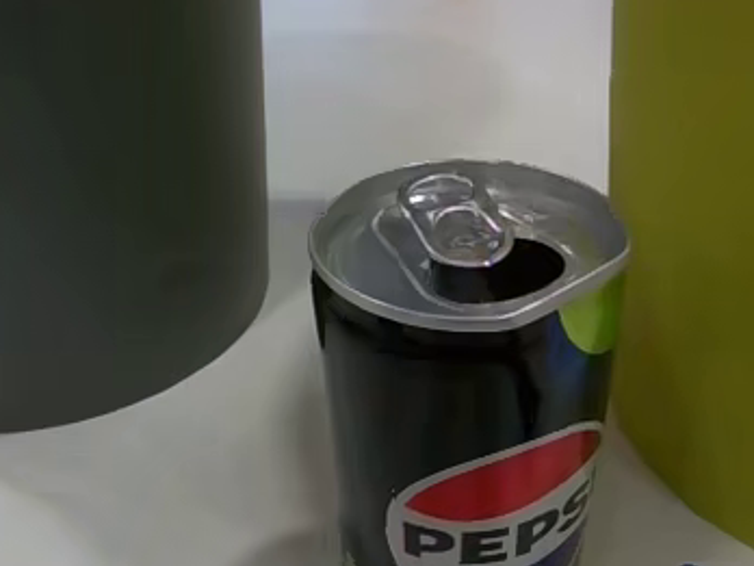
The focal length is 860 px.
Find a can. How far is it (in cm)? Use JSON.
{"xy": [469, 441], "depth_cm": 13.5}
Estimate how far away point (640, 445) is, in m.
0.237
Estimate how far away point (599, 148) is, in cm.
40.0
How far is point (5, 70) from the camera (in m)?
0.201
